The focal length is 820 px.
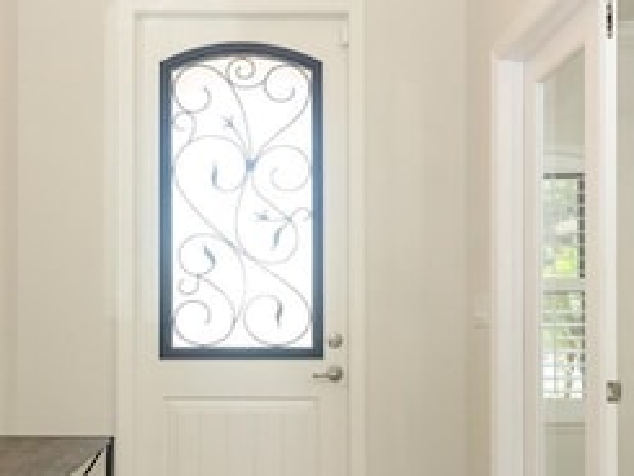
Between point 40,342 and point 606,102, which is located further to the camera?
point 40,342

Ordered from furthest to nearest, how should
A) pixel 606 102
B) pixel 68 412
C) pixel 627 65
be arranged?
pixel 627 65 > pixel 68 412 > pixel 606 102

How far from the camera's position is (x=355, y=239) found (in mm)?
3303

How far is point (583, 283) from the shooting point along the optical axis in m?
2.50

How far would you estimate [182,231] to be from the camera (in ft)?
10.8

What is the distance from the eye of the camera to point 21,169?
322 centimetres

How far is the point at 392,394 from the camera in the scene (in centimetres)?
326

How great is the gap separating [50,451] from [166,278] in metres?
1.18

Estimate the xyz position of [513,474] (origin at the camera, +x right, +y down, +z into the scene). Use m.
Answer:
(0.67, 0.82, 2.85)

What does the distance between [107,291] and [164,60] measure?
96cm

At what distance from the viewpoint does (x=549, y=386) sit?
106 inches

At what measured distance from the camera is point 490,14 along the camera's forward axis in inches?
123

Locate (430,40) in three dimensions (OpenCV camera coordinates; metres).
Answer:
(0.44, -0.78, 3.42)

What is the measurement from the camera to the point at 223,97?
338 centimetres

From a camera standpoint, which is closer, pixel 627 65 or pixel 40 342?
pixel 40 342

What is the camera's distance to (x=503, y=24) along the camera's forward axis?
297 centimetres

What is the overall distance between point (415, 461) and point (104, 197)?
162 centimetres

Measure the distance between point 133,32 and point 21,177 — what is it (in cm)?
73

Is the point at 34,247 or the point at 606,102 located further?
the point at 34,247

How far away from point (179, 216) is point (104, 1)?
0.91 metres

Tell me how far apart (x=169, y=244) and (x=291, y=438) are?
3.04ft

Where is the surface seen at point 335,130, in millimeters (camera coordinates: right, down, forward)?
(62, -426, 3376)

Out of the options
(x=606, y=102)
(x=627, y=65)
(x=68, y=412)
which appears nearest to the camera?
(x=606, y=102)
